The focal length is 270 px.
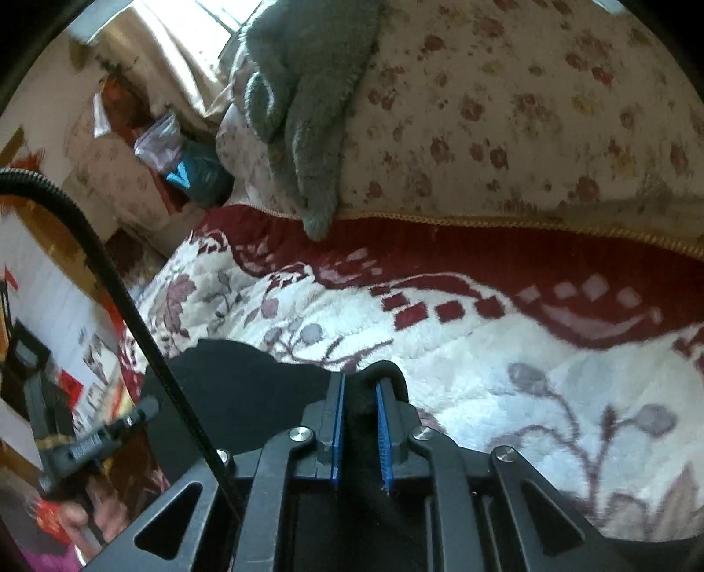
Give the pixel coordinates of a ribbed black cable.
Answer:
(132,307)

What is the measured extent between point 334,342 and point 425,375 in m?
0.094

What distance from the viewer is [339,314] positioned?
10.42 inches

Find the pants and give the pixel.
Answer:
(247, 396)

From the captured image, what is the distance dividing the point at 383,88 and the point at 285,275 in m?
0.317

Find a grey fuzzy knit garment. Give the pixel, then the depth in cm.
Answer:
[308, 96], 29.6 cm

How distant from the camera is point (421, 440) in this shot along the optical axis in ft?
0.247

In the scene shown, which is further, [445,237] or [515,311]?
[445,237]

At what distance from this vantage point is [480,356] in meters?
0.160

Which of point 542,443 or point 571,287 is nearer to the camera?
point 542,443

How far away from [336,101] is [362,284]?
26.0 centimetres

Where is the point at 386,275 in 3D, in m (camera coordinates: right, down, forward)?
(0.034, -0.038, 0.279)

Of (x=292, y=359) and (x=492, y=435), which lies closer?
(x=492, y=435)

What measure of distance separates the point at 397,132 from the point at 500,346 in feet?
0.873

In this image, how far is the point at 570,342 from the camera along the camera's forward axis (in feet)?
0.426

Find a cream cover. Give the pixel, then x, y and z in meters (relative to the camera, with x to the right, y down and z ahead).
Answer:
(528,109), at (0.160, -0.186, 0.156)

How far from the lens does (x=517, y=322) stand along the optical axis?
0.534 feet

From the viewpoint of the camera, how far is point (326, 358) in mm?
228

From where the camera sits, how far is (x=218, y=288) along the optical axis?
0.477 m

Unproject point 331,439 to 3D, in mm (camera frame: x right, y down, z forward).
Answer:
(-7, 40, 79)

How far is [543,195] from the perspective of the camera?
18.9cm
